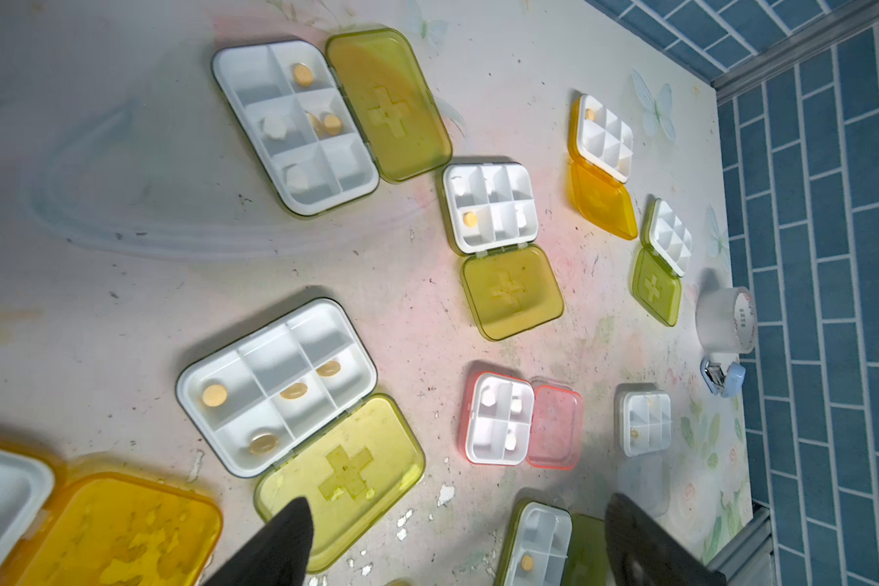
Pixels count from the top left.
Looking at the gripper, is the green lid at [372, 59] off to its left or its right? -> Left, no doubt.
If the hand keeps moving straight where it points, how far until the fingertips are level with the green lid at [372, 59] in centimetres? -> The green lid at [372, 59] is 23.7 cm ahead.
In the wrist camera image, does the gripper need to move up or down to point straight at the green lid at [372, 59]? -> Up, in the image.
